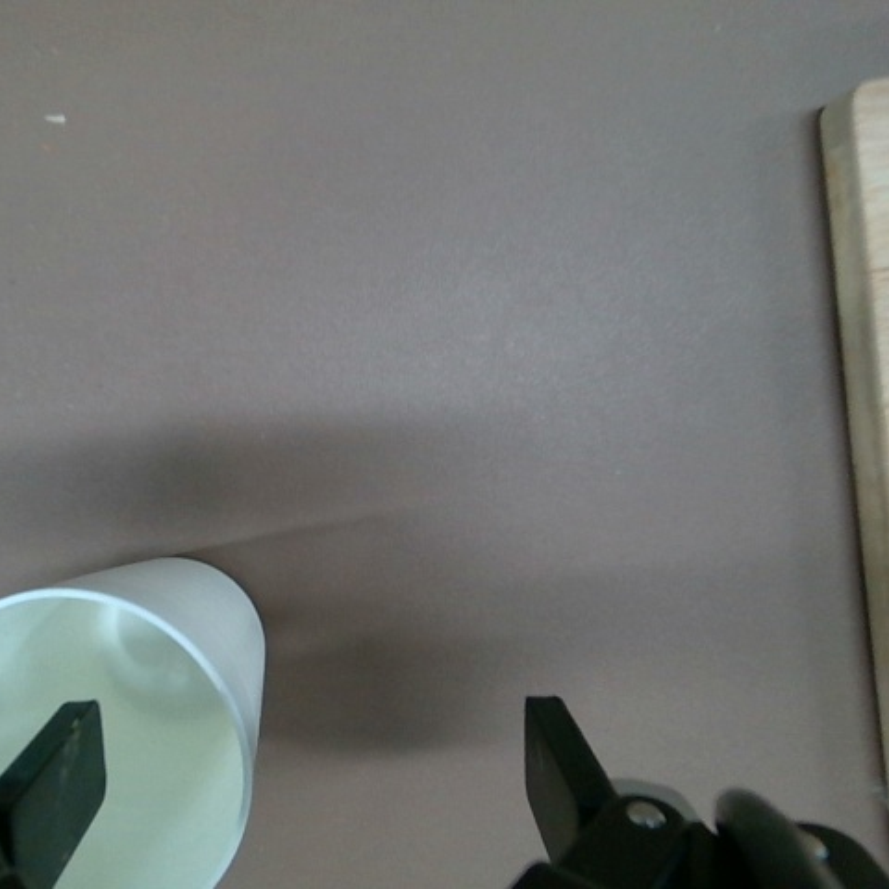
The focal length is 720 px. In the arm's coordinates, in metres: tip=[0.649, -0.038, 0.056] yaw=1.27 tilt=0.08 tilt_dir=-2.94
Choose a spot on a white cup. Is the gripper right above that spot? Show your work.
White cup: pixel (19, 658)
Going straight down, the gripper lands at: (330, 629)
Error right in the picture ≈ -0.074 m
Error up in the picture ≈ 0.007 m (measured in the arm's xy plane; from this camera angle, the point appears below the landing spot)
Picture right, in the arm's axes = (cos(yaw), sin(yaw)) = (cos(1.27), sin(1.27)) = (0.296, 0.955)
Picture up, in the arm's axes = (-sin(yaw), cos(yaw)) = (-0.955, 0.296)
Move = error right × picture right + error up × picture up = -0.074 × (0.296, 0.955) + 0.007 × (-0.955, 0.296) = (-0.029, -0.069) m
Target = tip + move = (0.649, -0.038) + (-0.029, -0.069) = (0.620, -0.107) m
Distance to move = √((-0.029)² + (-0.069)²) = 0.075 m
Lined up (within 0.02 m)? 0.075 ≥ 0.02, so no
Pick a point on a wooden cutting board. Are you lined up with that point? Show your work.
Wooden cutting board: pixel (884, 137)
Going straight down, the gripper lands at: (330, 629)
Error right in the picture ≈ 0.157 m
Error up in the picture ≈ 0.143 m
Picture right, in the arm's axes = (cos(yaw), sin(yaw)) = (cos(1.27), sin(1.27)) = (0.296, 0.955)
Picture up, in the arm's axes = (-sin(yaw), cos(yaw)) = (-0.955, 0.296)
Move = error right × picture right + error up × picture up = 0.157 × (0.296, 0.955) + 0.143 × (-0.955, 0.296) = (-0.090, 0.192) m
Target = tip + move = (0.649, -0.038) + (-0.090, 0.192) = (0.559, 0.154) m
Distance to move = √((-0.090)² + 0.192²) = 0.212 m
Lined up (within 0.02 m)? 0.212 ≥ 0.02, so no
